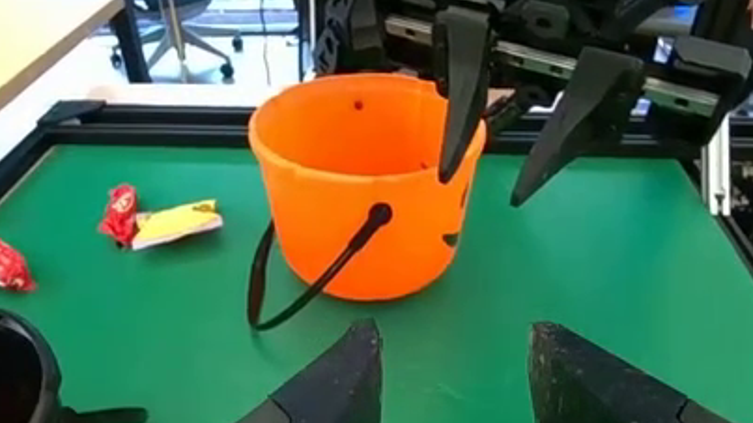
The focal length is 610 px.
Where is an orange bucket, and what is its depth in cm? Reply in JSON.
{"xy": [344, 135], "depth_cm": 54.9}
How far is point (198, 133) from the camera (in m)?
0.701
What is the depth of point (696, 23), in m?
0.591
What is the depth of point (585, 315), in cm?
48.4
